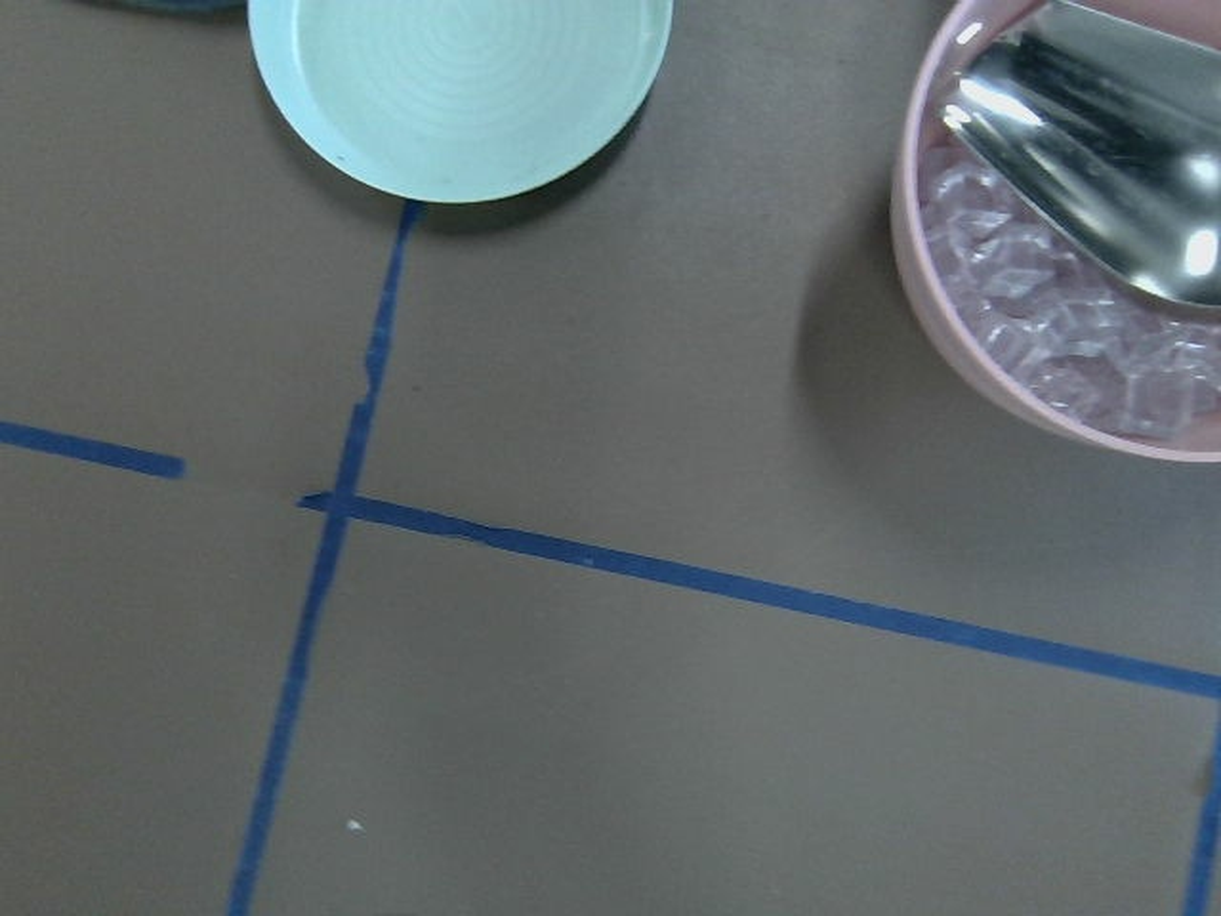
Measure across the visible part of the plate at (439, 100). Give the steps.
Actual span ≈ 16.4 cm
Opposite edges: (273, 101), (641, 101)
Span in pixels = 641 − 273 = 368 px
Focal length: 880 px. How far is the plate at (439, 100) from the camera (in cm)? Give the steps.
Depth = focal length × actual span / span in pixels = 880 × 16.4 / 368 = 39.2 cm
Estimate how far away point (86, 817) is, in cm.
38.5
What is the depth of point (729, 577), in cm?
38.9
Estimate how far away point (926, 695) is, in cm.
38.5
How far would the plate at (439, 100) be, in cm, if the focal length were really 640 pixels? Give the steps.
Depth = focal length × actual span / span in pixels = 640 × 16.4 / 368 = 28.5 cm
